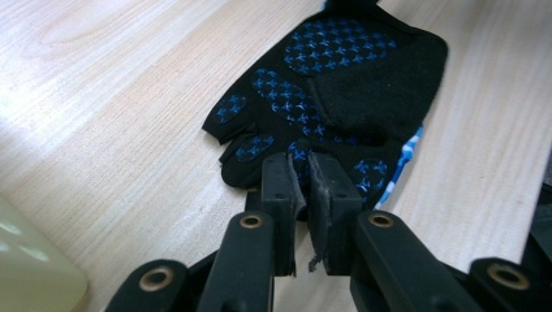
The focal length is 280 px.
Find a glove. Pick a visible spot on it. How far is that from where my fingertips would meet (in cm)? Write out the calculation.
Where the fingertips would meet: pixel (301, 172), depth ≈ 11.2 cm
Glove: pixel (332, 96), depth ≈ 11.1 cm
Ahead = object depth − fingertip depth = 11.1 − 11.2 = -0.1 cm
Right of the fingertips ≈ 1.2 cm
Down from the fingertips ≈ -3.0 cm
Distance = √(ahead² + right² + down²) = √((-0.1)² + 1.2² + (-3.0)²) = 3.2 cm
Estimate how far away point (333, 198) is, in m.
0.07
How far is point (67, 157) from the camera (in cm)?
12.8
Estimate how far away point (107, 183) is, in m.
0.12
